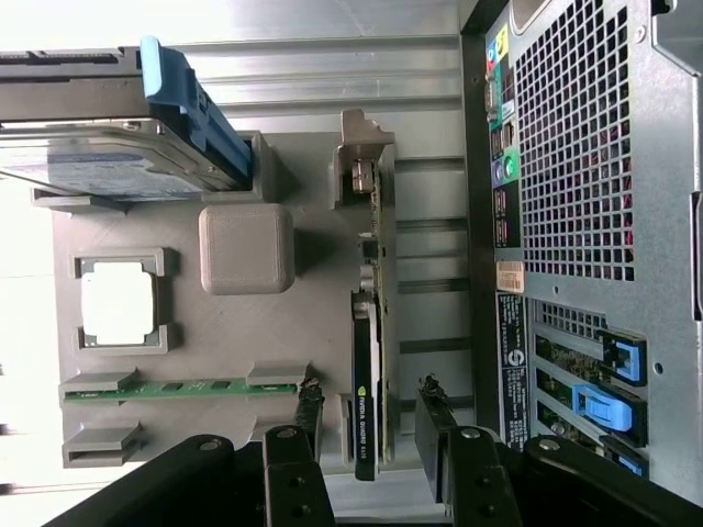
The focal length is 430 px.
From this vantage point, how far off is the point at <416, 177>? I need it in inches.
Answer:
11.2 in
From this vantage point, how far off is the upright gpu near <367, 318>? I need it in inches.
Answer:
8.1 in
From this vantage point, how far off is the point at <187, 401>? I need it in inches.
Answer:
10.9 in
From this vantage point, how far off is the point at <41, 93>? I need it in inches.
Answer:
4.9 in
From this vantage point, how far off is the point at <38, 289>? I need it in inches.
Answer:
11.0 in
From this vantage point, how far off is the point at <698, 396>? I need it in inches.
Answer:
4.8 in
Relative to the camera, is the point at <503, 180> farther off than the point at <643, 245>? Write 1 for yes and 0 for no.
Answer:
1
